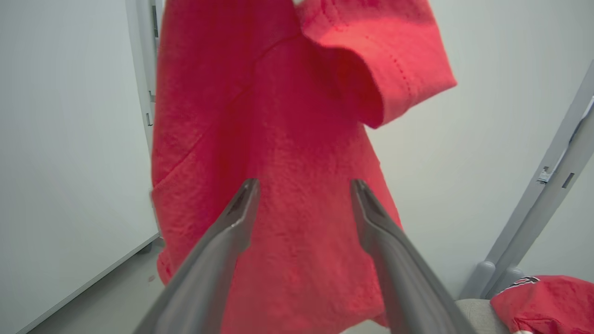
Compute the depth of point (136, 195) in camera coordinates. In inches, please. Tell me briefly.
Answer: 25.0 inches, roughly.
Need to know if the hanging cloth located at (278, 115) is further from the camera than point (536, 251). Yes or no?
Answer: No.
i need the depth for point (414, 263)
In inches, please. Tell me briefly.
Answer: Looks like 2.6 inches.
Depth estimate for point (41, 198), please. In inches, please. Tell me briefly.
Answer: I'd estimate 16.9 inches.
